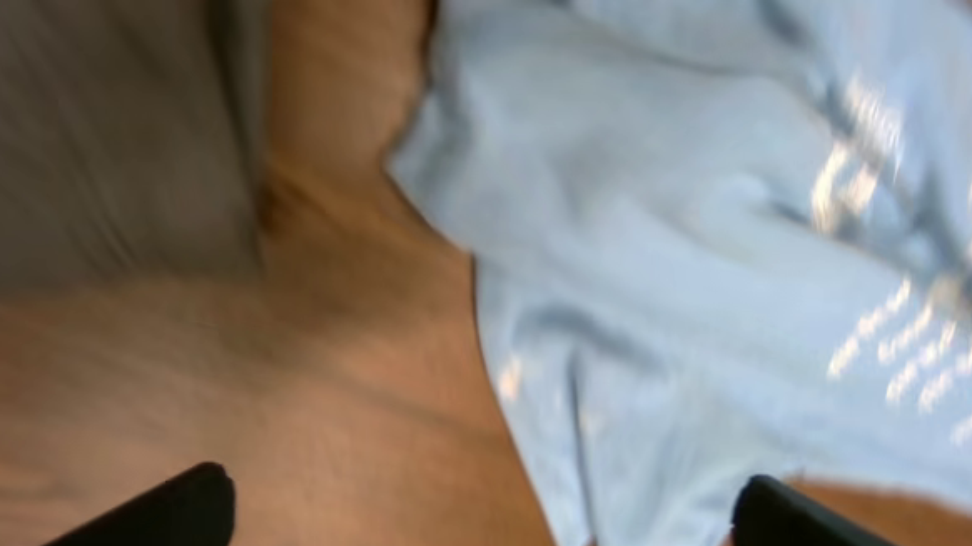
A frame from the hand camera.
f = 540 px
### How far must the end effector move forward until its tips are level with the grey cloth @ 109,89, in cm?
7.1 cm

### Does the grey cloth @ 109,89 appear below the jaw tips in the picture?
no

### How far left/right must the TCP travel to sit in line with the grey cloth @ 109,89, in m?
0.092 m left

